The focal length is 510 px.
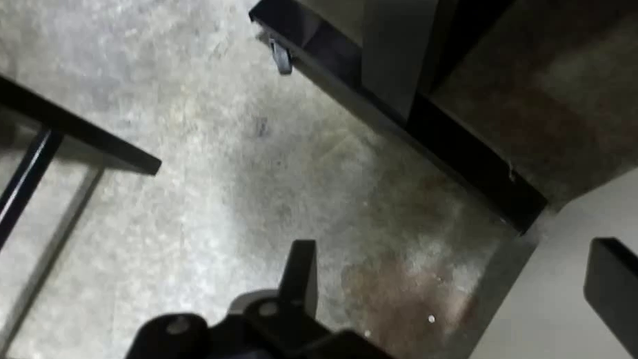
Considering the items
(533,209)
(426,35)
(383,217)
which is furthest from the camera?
(383,217)

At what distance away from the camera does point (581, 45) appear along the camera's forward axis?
995 mm

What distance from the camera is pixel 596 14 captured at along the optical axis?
1.009m

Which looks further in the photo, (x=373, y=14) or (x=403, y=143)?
(x=403, y=143)

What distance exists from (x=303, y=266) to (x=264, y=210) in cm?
85.3

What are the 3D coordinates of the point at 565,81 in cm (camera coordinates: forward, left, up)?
(98.0, -49.2, 19.5)

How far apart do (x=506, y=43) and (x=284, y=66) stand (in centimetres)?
45.3

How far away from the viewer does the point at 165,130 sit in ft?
3.419

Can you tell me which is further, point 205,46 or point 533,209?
point 205,46

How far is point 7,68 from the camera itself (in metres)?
1.103

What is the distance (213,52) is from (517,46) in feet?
2.046

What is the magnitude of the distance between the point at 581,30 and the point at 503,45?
0.537 feet

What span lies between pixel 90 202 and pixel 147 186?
0.365ft

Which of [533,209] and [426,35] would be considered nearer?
[426,35]

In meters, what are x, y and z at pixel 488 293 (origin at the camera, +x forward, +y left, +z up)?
(0.903, -0.312, -0.210)

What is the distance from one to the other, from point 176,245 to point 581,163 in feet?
2.595

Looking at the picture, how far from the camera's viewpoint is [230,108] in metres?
1.043

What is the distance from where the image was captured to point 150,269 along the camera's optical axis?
975mm

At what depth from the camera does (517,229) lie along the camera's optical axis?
0.839 meters

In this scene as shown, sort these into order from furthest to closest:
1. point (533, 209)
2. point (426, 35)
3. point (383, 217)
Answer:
point (383, 217), point (533, 209), point (426, 35)

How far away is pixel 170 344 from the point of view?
0.102m

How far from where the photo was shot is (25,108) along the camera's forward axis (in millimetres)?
703

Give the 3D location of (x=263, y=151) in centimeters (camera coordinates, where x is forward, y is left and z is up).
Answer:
(101.3, 10.9, 5.5)
